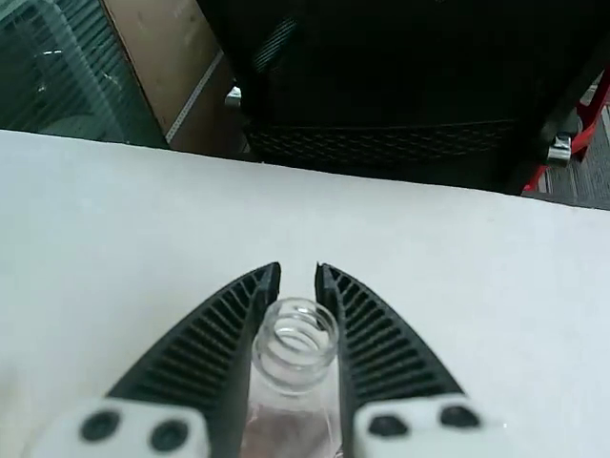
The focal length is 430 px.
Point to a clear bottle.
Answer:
[296, 347]

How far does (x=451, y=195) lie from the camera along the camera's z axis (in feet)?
1.46

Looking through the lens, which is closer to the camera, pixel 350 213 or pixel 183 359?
pixel 183 359

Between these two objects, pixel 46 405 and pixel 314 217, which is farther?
pixel 314 217

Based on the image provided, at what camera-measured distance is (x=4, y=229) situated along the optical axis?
44.0cm

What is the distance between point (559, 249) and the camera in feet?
1.30

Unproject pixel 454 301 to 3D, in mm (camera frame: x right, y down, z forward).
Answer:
(116, 61, 366)

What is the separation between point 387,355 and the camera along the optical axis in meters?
0.10

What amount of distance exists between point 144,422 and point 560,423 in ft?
1.03

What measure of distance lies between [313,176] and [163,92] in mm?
883

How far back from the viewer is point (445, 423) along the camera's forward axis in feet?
0.25

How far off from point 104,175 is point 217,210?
0.485 ft

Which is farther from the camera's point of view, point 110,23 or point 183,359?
point 110,23

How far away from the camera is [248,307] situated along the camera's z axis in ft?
0.38

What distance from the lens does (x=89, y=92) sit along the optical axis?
100.1cm

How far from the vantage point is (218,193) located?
46.2cm

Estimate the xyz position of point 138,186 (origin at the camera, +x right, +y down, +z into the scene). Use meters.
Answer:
(-0.197, -0.047, 0.473)

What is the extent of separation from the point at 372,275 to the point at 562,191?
132.1 centimetres
